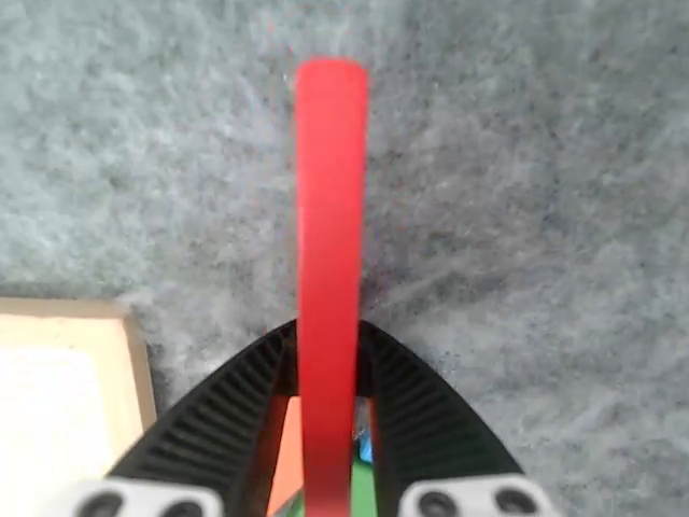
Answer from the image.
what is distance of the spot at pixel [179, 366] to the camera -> 132 mm
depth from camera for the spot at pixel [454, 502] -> 73 mm
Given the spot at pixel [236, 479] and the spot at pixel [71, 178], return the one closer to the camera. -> the spot at pixel [236, 479]
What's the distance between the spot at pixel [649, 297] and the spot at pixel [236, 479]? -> 105 mm
